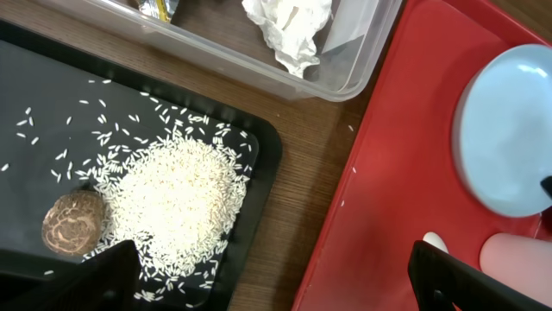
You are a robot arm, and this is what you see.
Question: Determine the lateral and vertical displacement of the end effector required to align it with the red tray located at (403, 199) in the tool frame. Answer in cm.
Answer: Right by 13.3 centimetres, then down by 9.6 centimetres

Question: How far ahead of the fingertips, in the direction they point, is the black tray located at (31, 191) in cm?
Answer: 10.5 centimetres

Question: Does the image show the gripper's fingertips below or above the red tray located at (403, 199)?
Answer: Below

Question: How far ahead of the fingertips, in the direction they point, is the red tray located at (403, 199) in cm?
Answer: 17.2 centimetres

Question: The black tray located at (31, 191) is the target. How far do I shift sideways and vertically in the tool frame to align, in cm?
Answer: Left by 18.4 centimetres, then down by 4.4 centimetres

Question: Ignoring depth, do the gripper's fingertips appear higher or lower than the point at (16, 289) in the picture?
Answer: Higher

